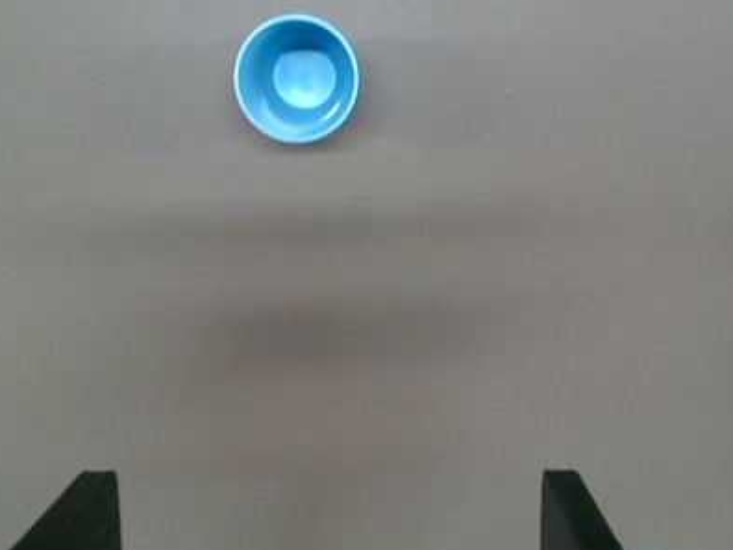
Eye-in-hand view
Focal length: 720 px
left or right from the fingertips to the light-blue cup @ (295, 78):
left
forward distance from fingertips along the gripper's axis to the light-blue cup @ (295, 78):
37.2 centimeters
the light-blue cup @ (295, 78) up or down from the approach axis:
up
